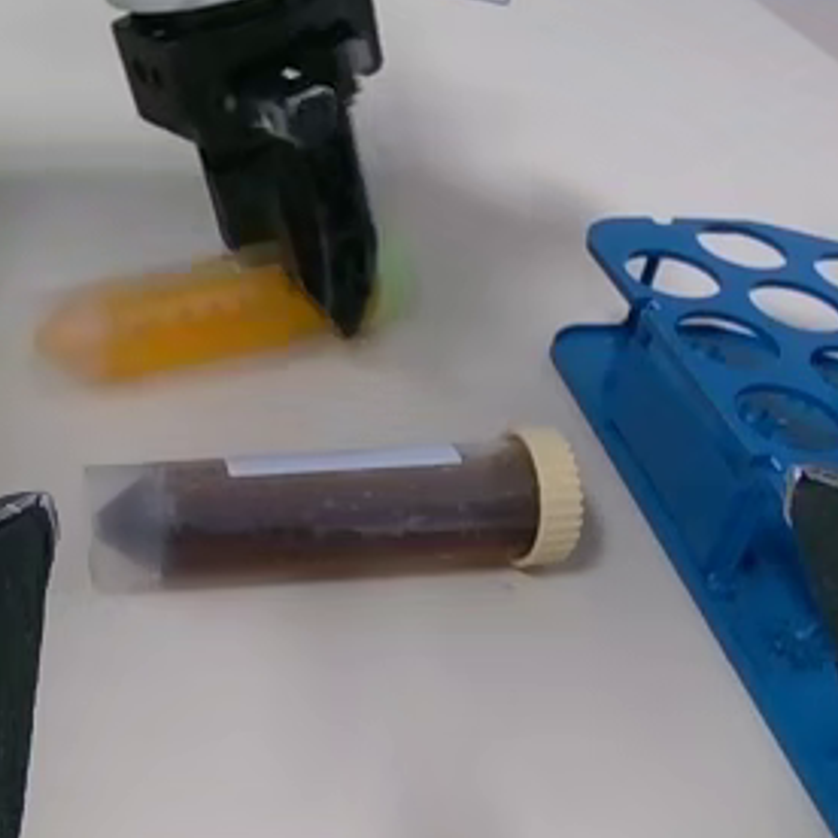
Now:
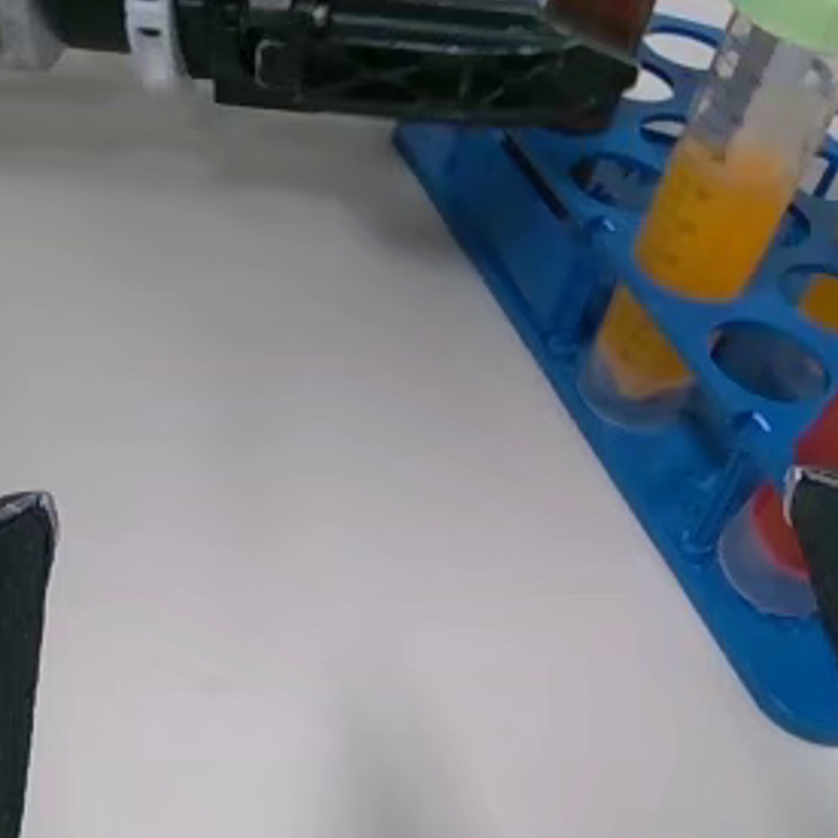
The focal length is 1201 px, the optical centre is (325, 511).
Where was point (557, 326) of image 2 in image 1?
[716, 557]
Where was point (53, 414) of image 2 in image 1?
[195, 639]
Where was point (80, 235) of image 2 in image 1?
[229, 447]
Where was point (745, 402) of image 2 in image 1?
out of view
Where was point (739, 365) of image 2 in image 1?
out of view
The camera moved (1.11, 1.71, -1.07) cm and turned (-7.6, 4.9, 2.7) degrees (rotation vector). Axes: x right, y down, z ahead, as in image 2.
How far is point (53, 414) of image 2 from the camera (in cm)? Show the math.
In image 1: (195, 639)
Lens distortion: small
Without the rotation = (195, 639) rotated by (7.6, -4.9, -2.7) degrees = (93, 488)
Parallax in y = 488 - 414 = 74 px
Pixels from centre = 488 - 511 = -23 px
Depth = (focal length * move down - pixels from centre * move ahead) / parallax = (1201 * 1.71 - (-23) * (-1.07)) / 74 = (2053.71 - 24.61) / 74 = 2029.1 / 74 = 27.4 cm
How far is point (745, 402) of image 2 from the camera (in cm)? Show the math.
In image 1: out of view, so can't triangulate
Depth ~ 24.7 cm
